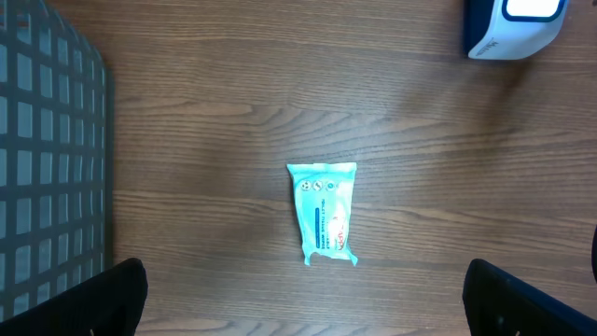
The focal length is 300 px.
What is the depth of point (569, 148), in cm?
41.9
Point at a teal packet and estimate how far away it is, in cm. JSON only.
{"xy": [322, 180], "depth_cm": 37.8}
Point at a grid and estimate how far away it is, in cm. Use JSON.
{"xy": [52, 70], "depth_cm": 26.0}
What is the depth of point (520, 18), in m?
0.35
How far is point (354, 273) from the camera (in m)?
0.40
